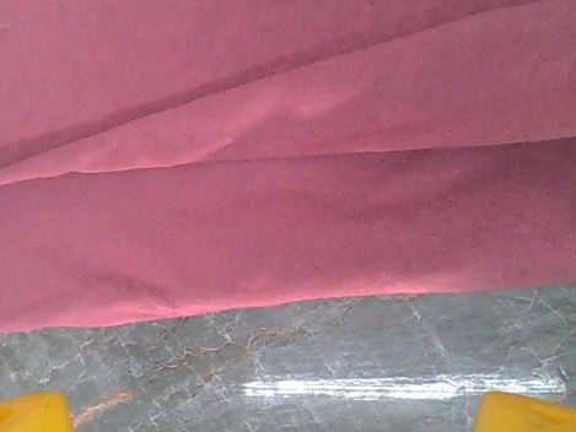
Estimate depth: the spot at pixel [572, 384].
~16.0cm
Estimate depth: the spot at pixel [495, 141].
~14.7cm
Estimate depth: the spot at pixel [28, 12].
~20.6cm
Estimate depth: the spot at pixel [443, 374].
~17.6cm
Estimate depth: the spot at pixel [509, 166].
~15.1cm
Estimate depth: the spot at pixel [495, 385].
~17.0cm
